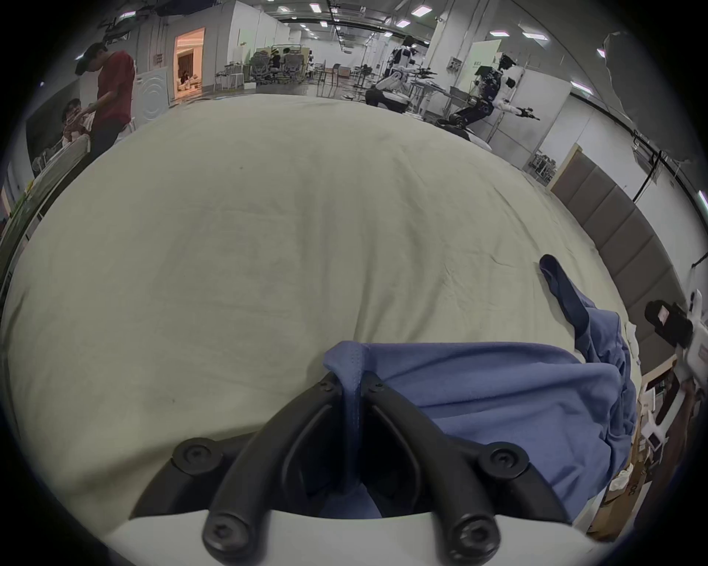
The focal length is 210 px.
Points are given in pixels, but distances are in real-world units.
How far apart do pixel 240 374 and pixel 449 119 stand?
2.802 metres

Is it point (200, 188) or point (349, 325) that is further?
point (200, 188)

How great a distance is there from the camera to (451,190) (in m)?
0.248

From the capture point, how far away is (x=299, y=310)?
109 millimetres

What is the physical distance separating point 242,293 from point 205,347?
0.036 metres

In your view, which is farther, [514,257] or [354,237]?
[514,257]

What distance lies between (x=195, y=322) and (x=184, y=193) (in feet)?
0.465

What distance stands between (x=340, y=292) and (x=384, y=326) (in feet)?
0.104

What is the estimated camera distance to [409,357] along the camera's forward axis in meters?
0.107

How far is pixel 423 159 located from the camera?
30.0 centimetres

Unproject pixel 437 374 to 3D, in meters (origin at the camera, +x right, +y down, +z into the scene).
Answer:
(0.048, 0.052, 0.108)

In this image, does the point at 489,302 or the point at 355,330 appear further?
the point at 489,302

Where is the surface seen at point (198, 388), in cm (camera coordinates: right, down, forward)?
(-7.4, 5.0, 7.4)

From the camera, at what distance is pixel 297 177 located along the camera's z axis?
7.14 inches

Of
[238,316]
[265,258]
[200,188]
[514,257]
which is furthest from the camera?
[514,257]

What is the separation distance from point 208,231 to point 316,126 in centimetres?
30.0

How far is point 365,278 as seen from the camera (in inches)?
5.11

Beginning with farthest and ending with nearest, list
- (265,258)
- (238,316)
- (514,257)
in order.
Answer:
(514,257)
(265,258)
(238,316)

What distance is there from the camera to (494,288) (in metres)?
0.157

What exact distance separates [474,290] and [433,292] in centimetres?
4.3

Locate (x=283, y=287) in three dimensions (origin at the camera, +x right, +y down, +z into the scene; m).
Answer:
(-0.040, 0.002, 0.113)

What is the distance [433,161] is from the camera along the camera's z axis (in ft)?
1.009

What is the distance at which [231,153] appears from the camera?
0.647 ft
